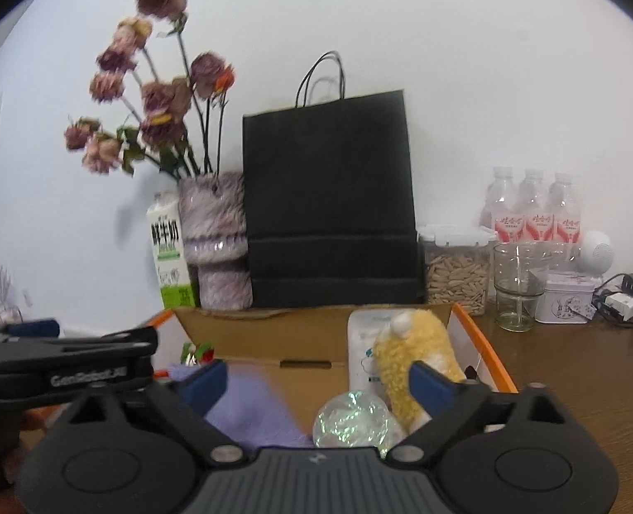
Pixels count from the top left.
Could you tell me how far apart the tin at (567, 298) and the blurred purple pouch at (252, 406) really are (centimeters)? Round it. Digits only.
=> 44
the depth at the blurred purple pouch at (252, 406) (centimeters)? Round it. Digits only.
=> 25
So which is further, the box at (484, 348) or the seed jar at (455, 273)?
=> seed jar
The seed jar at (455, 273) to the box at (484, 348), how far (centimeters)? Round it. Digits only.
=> 22
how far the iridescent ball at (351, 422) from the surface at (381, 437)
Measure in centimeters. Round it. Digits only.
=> 2
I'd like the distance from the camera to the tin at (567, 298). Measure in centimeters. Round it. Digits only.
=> 34
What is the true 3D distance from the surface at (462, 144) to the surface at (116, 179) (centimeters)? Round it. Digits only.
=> 80
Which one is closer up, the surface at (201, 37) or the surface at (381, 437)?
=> surface at (381, 437)
